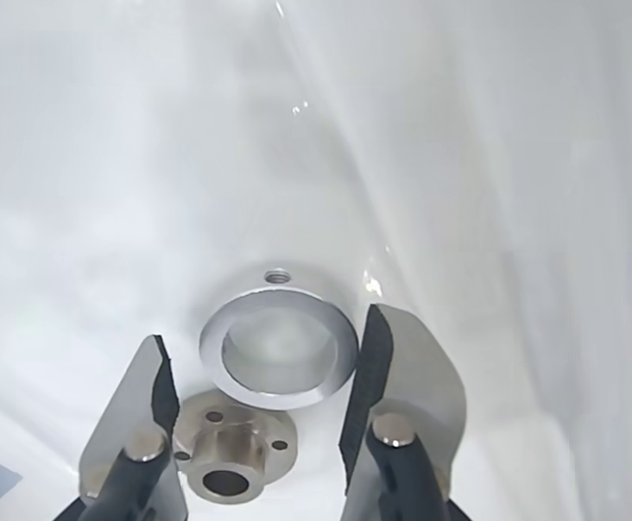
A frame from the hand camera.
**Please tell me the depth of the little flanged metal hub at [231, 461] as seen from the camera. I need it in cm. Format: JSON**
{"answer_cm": 15.0}

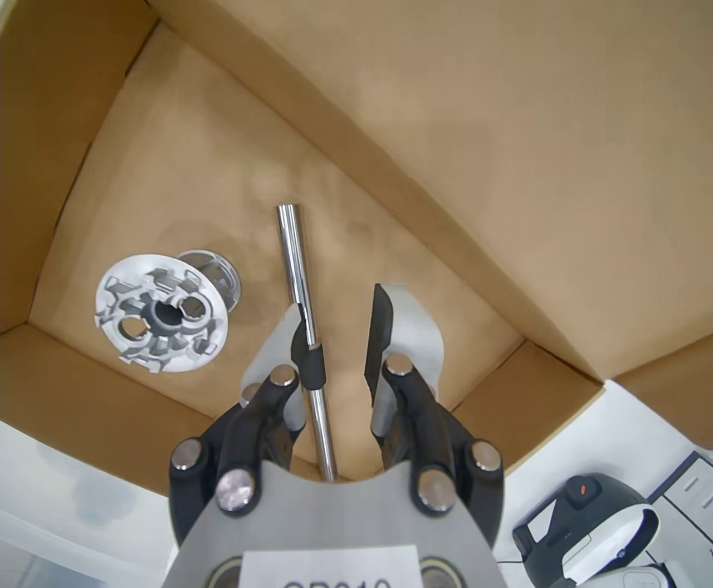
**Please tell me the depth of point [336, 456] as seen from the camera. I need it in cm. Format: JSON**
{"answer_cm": 22.6}

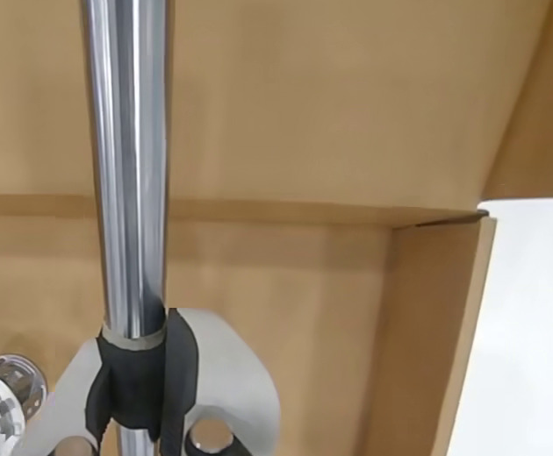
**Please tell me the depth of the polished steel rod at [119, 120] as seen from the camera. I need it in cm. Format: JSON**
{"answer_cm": 7.8}

